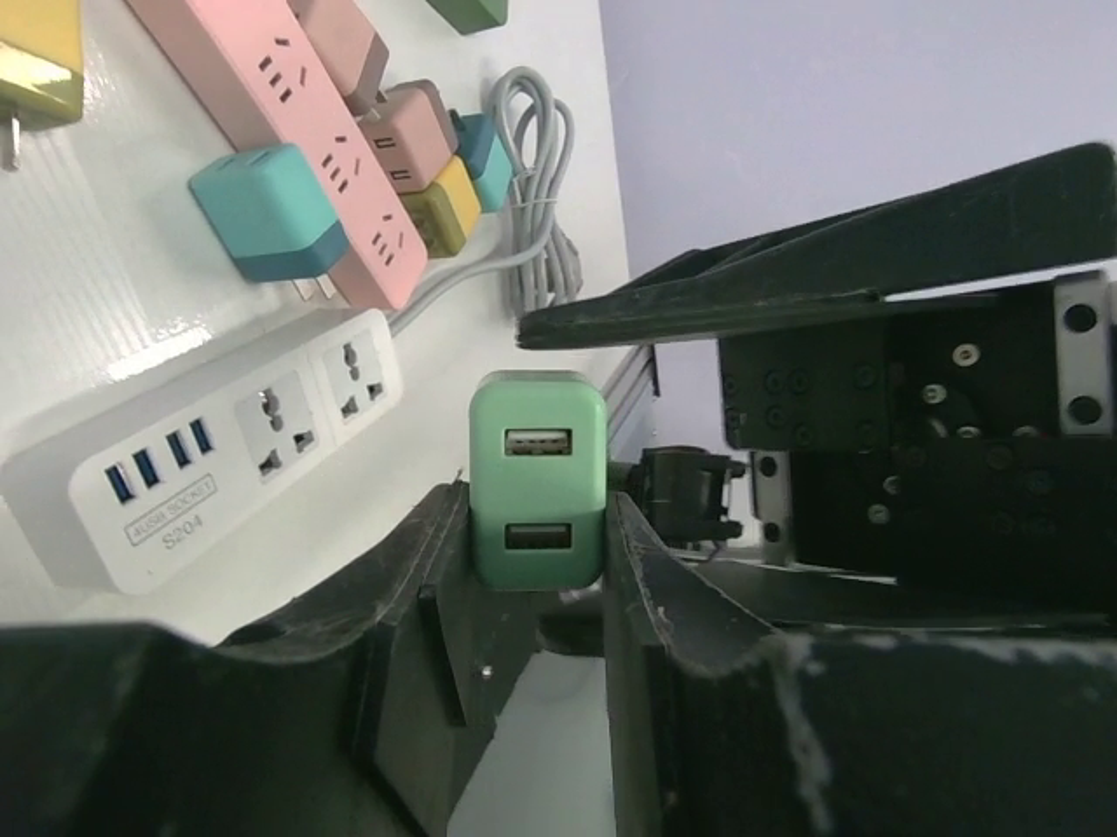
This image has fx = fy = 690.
Query: Edge to edge, how wide is the teal plug at (262, 199) in cm?
Result: 4.5
Query: please estimate depth for the yellow plug at (41, 30)
Measure in cm.
Result: 18.2
Query: How far is the white power strip from me, looking through this camera in cm?
Result: 20.4
